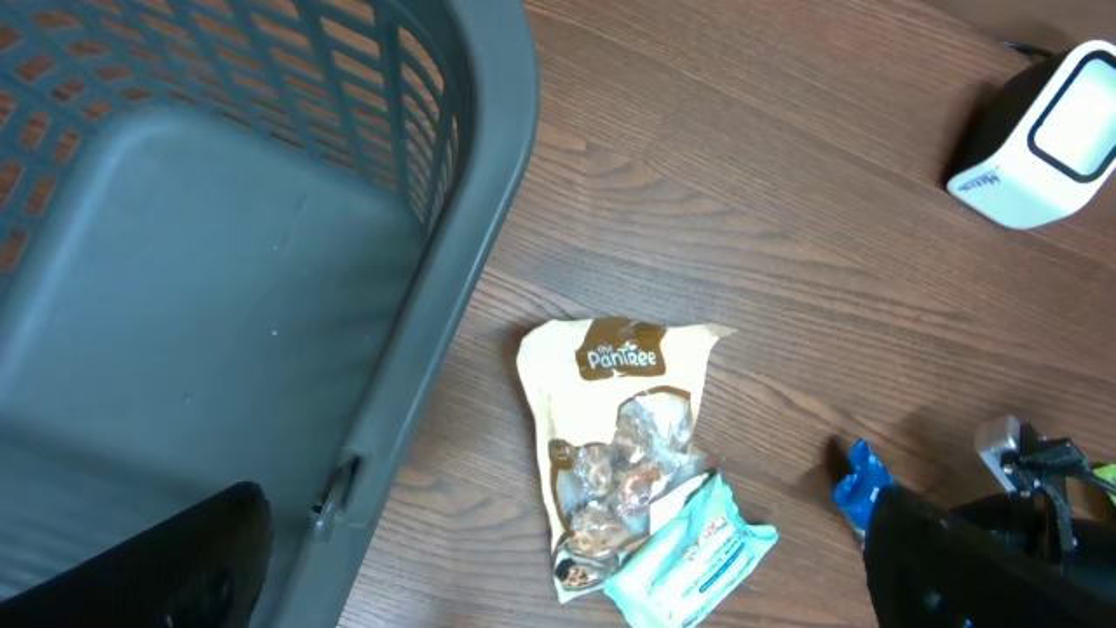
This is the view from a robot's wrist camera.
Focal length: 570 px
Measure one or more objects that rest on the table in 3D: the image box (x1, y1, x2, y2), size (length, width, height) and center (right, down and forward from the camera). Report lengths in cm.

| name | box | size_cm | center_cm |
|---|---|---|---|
| beige snack bag | [518, 317, 732, 602] | [19.7, 15.1, 6.0] | [5.8, 10.0, 41.3] |

